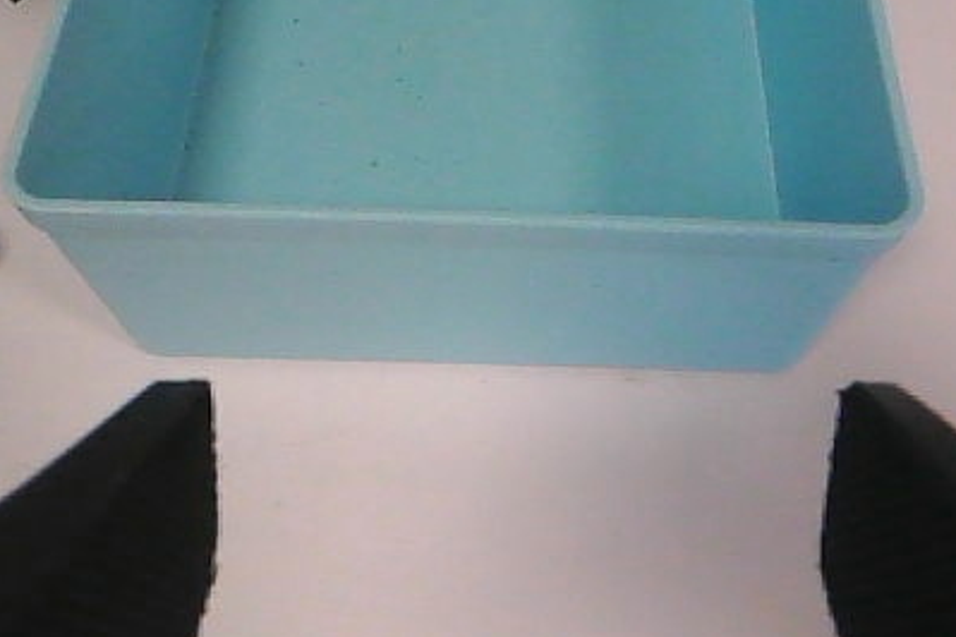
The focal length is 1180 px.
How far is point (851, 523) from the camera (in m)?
0.108
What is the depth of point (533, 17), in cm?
46.8
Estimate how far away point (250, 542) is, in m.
0.352
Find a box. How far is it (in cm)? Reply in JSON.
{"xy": [468, 49], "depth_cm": 45.7}
